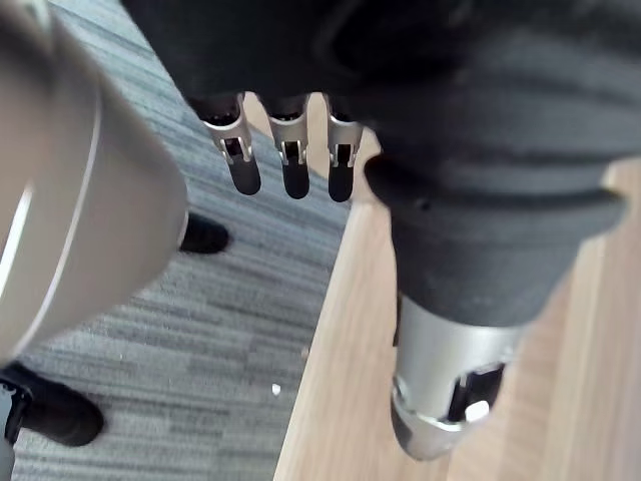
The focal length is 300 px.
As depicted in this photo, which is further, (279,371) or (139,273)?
(279,371)

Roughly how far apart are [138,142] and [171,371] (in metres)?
0.49

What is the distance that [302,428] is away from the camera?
557 millimetres

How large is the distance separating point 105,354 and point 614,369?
624mm

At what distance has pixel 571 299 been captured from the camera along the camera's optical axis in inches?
9.60

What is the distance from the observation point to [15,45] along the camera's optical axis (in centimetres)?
7.9

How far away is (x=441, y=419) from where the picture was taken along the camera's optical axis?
6.8 centimetres

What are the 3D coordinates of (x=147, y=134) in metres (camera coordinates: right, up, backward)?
(-0.088, 0.055, -0.148)

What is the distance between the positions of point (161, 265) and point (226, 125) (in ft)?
0.35

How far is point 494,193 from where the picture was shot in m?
0.04

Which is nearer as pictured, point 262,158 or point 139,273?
point 139,273

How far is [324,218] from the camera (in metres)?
0.65

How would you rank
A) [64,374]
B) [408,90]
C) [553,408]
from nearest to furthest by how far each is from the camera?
[408,90] → [553,408] → [64,374]

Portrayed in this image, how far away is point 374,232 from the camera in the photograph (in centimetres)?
61.6

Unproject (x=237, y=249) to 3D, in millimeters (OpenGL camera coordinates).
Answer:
(-173, 0, -573)

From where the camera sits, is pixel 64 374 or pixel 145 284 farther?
pixel 64 374

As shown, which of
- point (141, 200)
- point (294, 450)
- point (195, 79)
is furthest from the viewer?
point (294, 450)

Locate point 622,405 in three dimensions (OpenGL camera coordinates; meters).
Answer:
(0.222, -0.119, -0.228)

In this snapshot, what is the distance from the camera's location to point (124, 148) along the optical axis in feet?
0.41

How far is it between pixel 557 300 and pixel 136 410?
59.6 cm

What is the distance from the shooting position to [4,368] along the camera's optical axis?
42.6 cm

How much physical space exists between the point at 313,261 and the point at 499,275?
1.934 ft

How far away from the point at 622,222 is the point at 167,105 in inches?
25.53
